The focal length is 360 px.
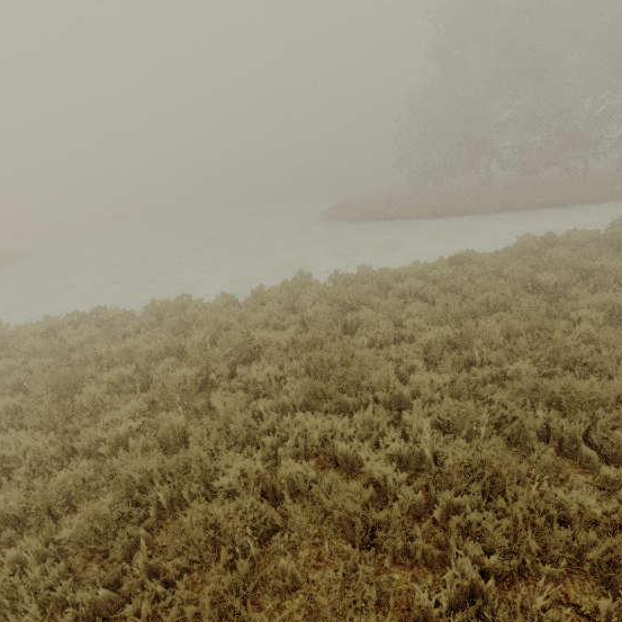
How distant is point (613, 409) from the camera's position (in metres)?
4.50

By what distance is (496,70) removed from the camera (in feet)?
103

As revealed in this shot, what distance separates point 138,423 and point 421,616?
4.40 meters

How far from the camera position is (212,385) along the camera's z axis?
6.80 metres

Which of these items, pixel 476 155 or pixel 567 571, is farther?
pixel 476 155

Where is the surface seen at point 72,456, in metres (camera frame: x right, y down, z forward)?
(-3.58, 2.18, 5.19)

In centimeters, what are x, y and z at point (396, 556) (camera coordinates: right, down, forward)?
(82, 236, 335)

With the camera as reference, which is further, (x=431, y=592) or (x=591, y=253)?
(x=591, y=253)

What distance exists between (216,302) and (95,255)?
23000mm

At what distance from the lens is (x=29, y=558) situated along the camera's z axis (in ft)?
11.1

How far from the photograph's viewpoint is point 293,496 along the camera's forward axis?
4137mm

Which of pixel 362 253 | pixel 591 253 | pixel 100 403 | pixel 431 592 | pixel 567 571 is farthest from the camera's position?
pixel 362 253

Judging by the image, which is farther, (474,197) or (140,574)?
(474,197)

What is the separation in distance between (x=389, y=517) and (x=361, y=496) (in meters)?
0.31

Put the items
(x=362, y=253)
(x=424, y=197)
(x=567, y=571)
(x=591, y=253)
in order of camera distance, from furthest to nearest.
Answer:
1. (x=424, y=197)
2. (x=362, y=253)
3. (x=591, y=253)
4. (x=567, y=571)

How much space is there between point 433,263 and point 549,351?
662cm

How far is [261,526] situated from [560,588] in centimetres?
269

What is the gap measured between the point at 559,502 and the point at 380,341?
4.09 meters

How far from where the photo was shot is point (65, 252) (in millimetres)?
31877

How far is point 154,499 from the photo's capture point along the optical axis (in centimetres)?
404

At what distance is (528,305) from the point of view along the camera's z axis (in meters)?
7.36

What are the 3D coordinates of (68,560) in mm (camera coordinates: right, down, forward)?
(-2591, 2663, 3625)
